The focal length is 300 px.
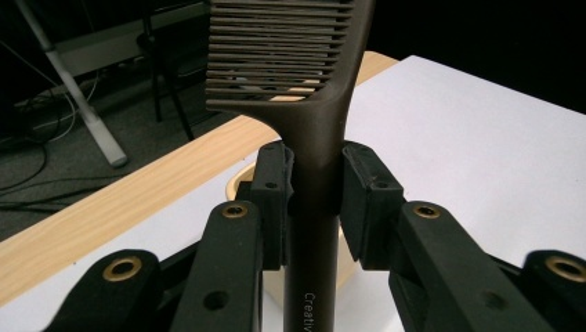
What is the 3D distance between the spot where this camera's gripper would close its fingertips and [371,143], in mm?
290

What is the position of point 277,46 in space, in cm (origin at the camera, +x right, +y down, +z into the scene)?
(-0.5, -3.8, 9.5)

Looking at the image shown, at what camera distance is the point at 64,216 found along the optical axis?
340 mm

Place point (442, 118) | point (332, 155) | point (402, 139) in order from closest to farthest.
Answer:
point (332, 155) < point (402, 139) < point (442, 118)

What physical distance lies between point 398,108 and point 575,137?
0.741 ft

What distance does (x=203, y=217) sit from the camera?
0.31 meters

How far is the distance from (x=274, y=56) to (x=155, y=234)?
26.2 cm

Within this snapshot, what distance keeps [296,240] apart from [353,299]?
179 millimetres

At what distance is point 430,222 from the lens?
0.07m

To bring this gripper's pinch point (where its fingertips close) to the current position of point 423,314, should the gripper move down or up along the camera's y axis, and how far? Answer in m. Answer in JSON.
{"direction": "down", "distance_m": 0.031}

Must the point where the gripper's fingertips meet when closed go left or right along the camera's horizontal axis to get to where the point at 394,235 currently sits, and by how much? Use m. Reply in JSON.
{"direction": "right", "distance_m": 0.017}

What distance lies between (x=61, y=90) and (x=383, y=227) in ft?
6.56

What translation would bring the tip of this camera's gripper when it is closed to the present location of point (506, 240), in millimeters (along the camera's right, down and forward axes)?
(197, 69, 176)

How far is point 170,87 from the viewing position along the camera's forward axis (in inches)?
41.34

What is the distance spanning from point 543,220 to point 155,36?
1256mm

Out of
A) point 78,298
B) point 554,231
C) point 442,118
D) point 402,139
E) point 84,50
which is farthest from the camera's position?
point 84,50

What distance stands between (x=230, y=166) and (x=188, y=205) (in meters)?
0.09

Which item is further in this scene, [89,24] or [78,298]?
[89,24]

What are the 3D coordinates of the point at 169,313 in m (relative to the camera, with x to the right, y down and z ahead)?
(-0.027, 0.032, 0.065)

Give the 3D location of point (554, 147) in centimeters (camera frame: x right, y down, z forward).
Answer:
(33.2, -2.4, 37.8)

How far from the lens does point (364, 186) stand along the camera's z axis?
0.08m

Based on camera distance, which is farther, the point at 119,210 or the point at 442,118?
the point at 442,118

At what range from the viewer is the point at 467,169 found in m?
0.35

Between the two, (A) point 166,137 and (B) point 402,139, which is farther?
(A) point 166,137

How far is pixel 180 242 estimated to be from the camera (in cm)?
29.2

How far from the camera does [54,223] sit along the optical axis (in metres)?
0.33

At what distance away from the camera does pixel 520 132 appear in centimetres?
39.8
